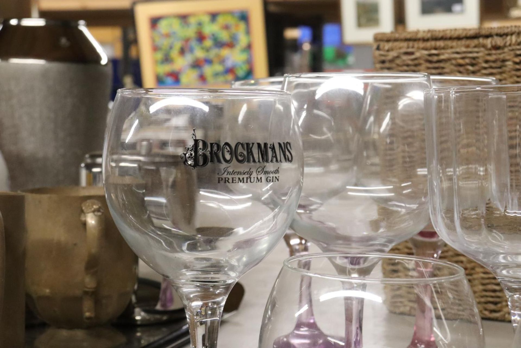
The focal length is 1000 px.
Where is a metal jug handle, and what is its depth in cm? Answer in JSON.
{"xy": [92, 252], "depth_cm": 68.8}
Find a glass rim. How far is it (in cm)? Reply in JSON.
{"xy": [370, 279], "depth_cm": 48.2}
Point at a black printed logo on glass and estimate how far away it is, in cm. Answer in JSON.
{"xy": [235, 152], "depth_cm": 53.0}
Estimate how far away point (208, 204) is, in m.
0.528
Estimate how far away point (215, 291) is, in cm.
54.3
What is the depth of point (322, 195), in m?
0.601
